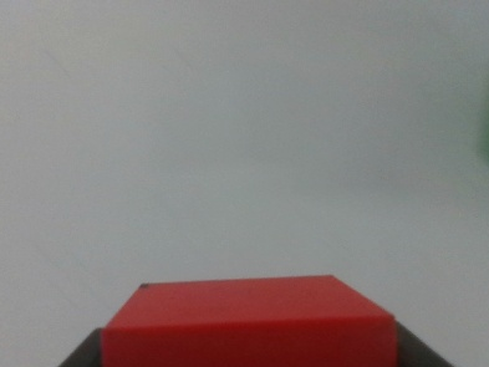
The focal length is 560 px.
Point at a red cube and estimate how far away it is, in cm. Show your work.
Location: (249, 362)
Edges: (102, 362), (396, 362)
Size in the image = 396 - 102 = 294 px
Actual size: about 5.3 cm
Distance from the camera = focal length * actual size / size in the image = 560 * 5.3 / 294 = 10.1 cm
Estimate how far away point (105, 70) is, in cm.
24.7
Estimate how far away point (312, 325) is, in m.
0.104
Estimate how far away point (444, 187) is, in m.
0.269
